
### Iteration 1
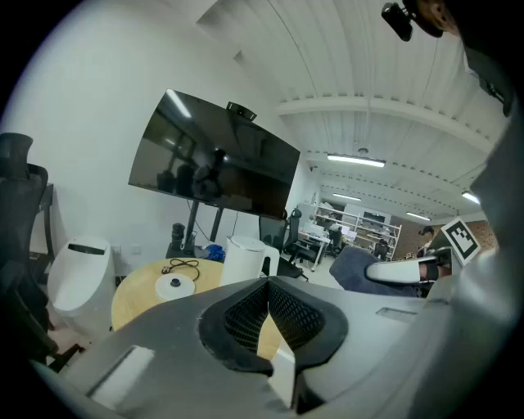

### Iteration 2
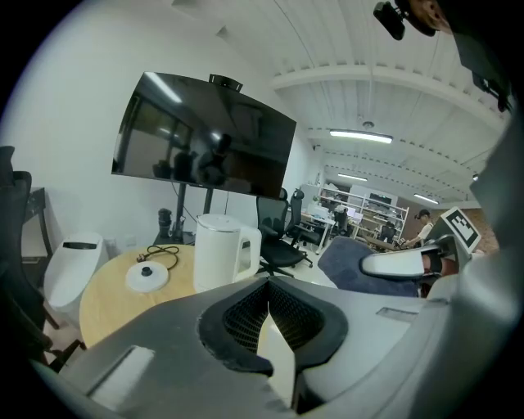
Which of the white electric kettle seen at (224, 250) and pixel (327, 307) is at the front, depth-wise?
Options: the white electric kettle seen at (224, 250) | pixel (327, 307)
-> pixel (327, 307)
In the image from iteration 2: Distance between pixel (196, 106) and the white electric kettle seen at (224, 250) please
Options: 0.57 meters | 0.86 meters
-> 0.86 meters
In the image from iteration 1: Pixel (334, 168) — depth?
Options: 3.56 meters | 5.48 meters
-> 3.56 meters
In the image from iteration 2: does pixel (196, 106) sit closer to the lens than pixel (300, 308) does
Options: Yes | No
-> No
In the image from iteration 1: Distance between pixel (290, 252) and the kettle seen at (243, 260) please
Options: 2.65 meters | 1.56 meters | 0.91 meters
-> 1.56 meters
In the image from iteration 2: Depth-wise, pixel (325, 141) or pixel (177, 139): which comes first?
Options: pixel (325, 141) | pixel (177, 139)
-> pixel (177, 139)
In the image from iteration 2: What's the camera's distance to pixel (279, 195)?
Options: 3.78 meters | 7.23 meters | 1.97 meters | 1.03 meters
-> 1.03 meters
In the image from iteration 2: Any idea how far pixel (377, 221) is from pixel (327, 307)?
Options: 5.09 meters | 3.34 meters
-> 5.09 meters
